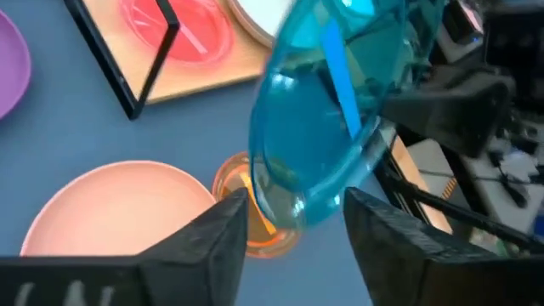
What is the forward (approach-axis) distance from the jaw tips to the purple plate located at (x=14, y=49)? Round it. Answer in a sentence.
To be level with the purple plate located at (x=14, y=49), the gripper must still advance 21 centimetres.
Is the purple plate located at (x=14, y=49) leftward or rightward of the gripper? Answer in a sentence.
Relative to the end effector, the purple plate located at (x=14, y=49) falls on the left.
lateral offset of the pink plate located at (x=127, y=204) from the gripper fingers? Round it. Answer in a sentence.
The TCP must translate sideways to align with the pink plate located at (x=127, y=204), by 18 centimetres to the left.
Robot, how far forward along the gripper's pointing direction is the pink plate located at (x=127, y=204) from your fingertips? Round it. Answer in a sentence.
Looking down the gripper's axis, the fingertips are behind the pink plate located at (x=127, y=204) by 18 centimetres.
